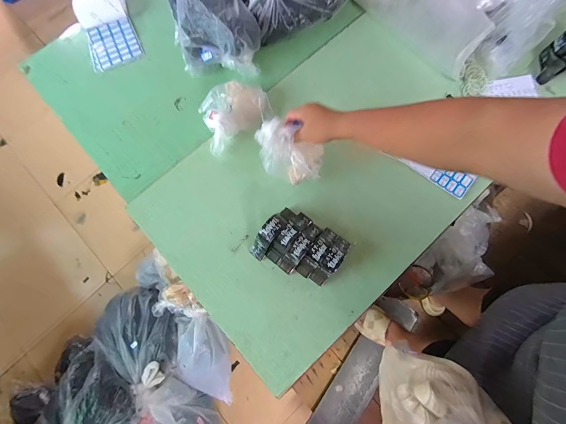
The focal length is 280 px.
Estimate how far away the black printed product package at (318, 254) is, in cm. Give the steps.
Edges: (332, 230), (300, 274)
Actual span ≈ 11.1 cm
Apparent span = √((332 - 300)² + (274 - 230)²) = 54 px
Depth = focal length × actual span / apparent span = 280 × 11.1 / 54 = 57.6 cm
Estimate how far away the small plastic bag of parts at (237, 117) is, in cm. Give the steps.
Edges: (210, 148), (270, 106)
Actual span ≈ 17.5 cm
Apparent span = √((270 - 210)² + (148 - 106)²) = 73 px
Depth = focal length × actual span / apparent span = 280 × 17.5 / 73 = 67.1 cm
